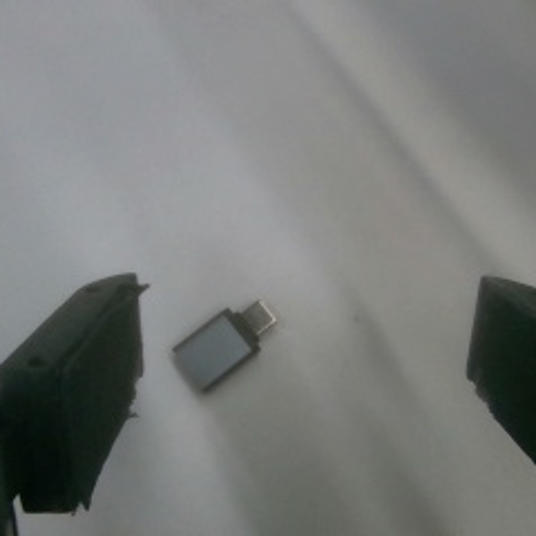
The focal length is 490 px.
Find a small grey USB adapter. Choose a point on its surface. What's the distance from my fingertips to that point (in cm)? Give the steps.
Where the fingertips would meet: pixel (298, 296), depth ≈ 11.2 cm
Small grey USB adapter: pixel (219, 345), depth ≈ 12.8 cm
Forward = object depth − fingertip depth = 12.8 − 11.2 = 1.6 cm
Right of the fingertips ≈ -1.9 cm
Down from the fingertips ≈ 1.4 cm
Total distance = √(forward² + right² + down²) = √(1.6² + (-1.9)² + 1.4²) = 2.9 cm
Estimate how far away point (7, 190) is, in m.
0.144
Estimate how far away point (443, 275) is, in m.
0.137
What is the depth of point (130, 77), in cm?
15.8
